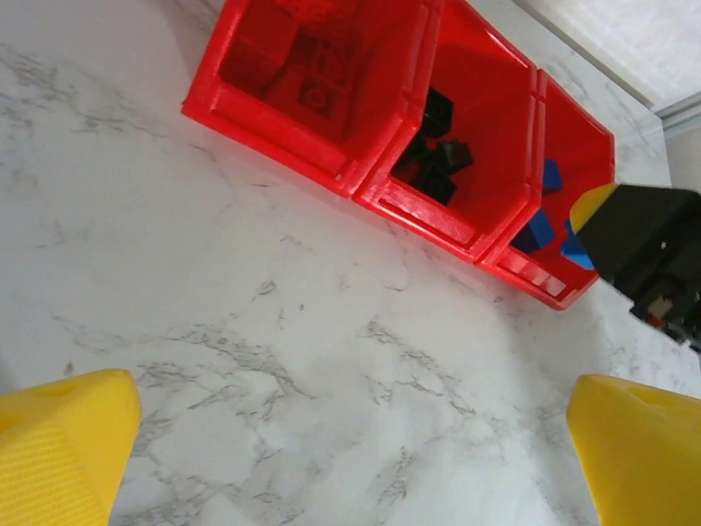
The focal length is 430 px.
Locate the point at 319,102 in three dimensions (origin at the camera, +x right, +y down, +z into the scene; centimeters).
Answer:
(-2.1, -11.3, 30.6)

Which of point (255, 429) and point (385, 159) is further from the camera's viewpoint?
point (385, 159)

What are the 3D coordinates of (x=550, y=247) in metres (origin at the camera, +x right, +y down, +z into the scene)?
(0.196, -0.014, 0.416)

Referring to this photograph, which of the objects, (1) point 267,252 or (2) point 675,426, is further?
(1) point 267,252

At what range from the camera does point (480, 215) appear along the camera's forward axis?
13.42 inches

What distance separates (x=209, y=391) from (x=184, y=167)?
0.138 meters

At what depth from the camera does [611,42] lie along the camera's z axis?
2.011ft

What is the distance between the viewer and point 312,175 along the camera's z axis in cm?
28.3

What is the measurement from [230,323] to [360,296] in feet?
0.325

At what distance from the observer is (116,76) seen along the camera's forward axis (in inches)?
10.16

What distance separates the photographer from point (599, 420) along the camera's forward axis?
0.276 ft

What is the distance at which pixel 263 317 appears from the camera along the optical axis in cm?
27.5

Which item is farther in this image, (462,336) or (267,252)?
(462,336)

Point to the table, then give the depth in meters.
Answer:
[274, 328], 0.277 meters

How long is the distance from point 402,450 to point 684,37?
2.264 ft

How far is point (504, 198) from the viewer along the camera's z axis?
0.329 m

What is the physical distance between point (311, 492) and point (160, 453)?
3.79 inches

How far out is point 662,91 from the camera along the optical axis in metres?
0.703
